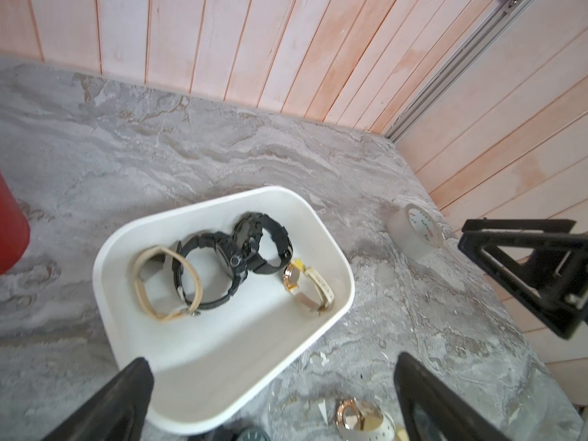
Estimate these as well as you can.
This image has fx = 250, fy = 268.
- Tell me which of pixel x=275, y=118 and pixel x=434, y=191 is more distant from the lens.
A. pixel x=434, y=191 B. pixel x=275, y=118
- A
- In terms of distance to the camera, which is greater: pixel x=303, y=253 or pixel x=550, y=157?
A. pixel x=550, y=157 B. pixel x=303, y=253
- A
- Please identify which of pixel x=75, y=244 and pixel x=409, y=99 is nearest the camera.
A. pixel x=409, y=99 B. pixel x=75, y=244
- B
- I'd like the distance from the camera to pixel x=414, y=391.
A. 1.5 inches B. 0.7 inches C. 3.3 inches D. 0.3 inches
- C
- how far is it pixel x=434, y=191 to pixel x=409, y=99
A. 34.9 inches B. 9.7 inches C. 18.4 inches D. 66.2 inches
- B
